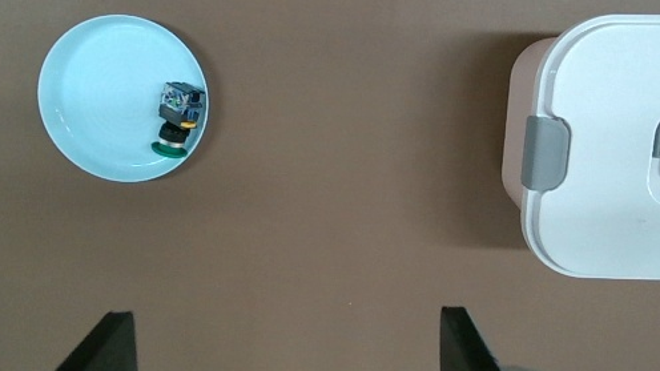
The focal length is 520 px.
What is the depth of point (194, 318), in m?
0.630
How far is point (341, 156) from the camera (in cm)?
59.4
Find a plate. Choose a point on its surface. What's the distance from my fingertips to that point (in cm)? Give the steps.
Where the fingertips would meet: at (291, 317), depth ≈ 16.4 cm
Plate: at (108, 69), depth ≈ 57.1 cm
Ahead = object depth - fingertip depth = 57.1 - 16.4 = 40.7 cm
Right of the fingertips ≈ -22.9 cm
Down from the fingertips ≈ -12.1 cm
Straight-line distance = √(ahead² + right² + down²) = √(40.7² + (-22.9)² + (-12.1)²) = 48.2 cm
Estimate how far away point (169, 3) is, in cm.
55.8
